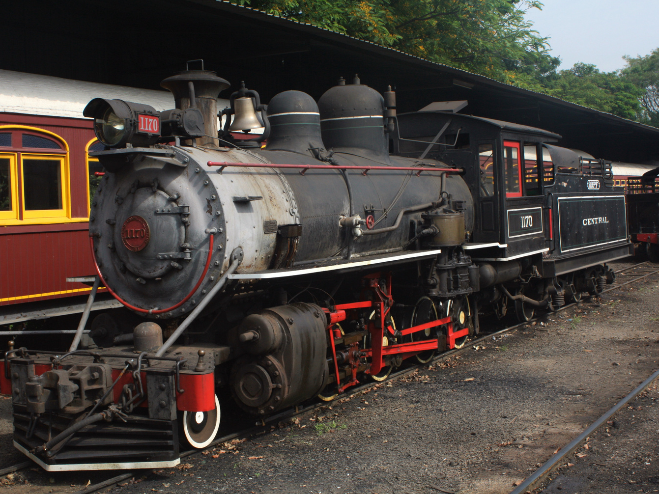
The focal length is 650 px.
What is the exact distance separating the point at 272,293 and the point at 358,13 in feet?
44.5

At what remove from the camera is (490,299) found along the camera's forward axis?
30.0 feet

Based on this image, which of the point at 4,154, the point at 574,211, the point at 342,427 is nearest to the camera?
the point at 342,427

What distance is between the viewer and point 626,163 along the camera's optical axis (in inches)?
1135

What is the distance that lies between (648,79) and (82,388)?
69325 mm

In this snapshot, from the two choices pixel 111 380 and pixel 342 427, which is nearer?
pixel 111 380

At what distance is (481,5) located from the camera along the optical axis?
70.4ft

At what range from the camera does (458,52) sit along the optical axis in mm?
22322

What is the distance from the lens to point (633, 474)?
4.58 meters

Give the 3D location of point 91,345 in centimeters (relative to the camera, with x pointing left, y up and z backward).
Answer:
(203, -84, -547)

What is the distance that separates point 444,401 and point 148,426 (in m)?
2.96

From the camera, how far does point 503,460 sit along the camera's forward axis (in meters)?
4.81

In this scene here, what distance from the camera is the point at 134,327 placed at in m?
5.51

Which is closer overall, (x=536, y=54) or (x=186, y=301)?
(x=186, y=301)

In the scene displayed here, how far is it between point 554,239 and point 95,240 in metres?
6.93

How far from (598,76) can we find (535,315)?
155ft

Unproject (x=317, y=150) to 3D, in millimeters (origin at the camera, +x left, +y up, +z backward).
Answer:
(125, 973, -6556)

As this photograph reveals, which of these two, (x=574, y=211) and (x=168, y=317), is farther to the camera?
(x=574, y=211)

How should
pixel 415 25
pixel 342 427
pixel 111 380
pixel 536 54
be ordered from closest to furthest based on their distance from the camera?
pixel 111 380, pixel 342 427, pixel 415 25, pixel 536 54

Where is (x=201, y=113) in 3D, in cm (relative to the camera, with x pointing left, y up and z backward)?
(113, 117, -567)

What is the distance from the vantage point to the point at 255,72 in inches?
471

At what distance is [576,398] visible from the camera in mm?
6381

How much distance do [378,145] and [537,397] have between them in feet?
10.5
